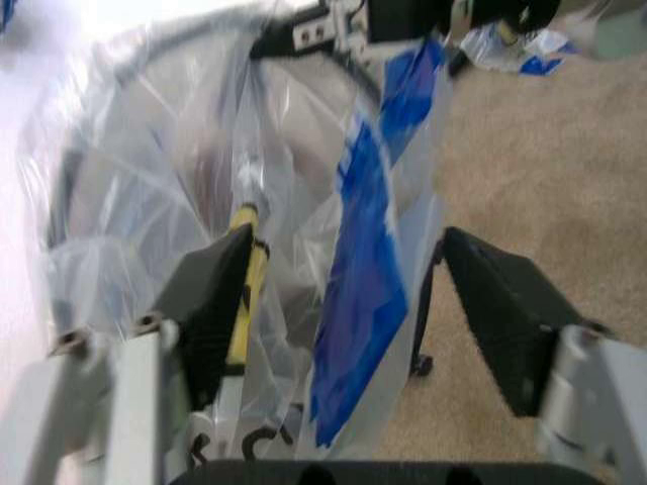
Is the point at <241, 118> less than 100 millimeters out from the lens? No
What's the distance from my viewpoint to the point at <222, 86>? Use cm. 22.1 centimeters
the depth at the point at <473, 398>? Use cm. 47.0 centimeters
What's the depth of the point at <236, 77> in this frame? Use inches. 9.0 inches
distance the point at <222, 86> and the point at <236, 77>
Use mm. 12 millimeters
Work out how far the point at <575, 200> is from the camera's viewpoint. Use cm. 56.4 centimeters
